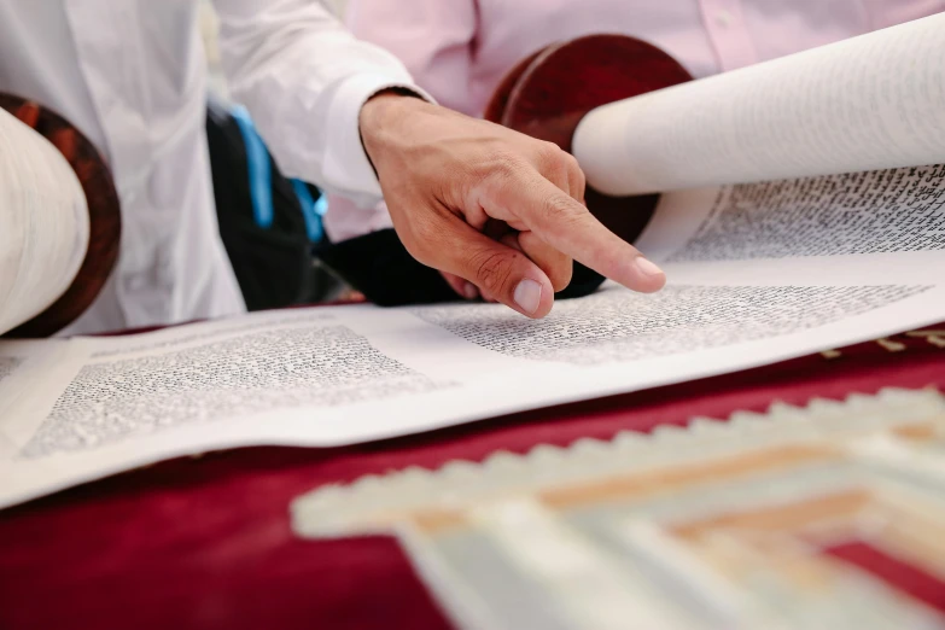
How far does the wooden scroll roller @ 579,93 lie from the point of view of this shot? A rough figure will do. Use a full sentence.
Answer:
The depth at the wooden scroll roller @ 579,93 is 587 millimeters.
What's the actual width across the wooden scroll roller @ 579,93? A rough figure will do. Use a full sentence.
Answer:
The wooden scroll roller @ 579,93 is roughly 121 millimeters across.
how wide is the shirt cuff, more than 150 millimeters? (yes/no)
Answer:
no
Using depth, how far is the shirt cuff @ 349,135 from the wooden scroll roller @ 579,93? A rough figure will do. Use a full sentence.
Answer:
The wooden scroll roller @ 579,93 lies at a distance from the shirt cuff @ 349,135 of about 140 millimeters.
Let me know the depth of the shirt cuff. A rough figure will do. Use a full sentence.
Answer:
The depth of the shirt cuff is 557 millimeters.
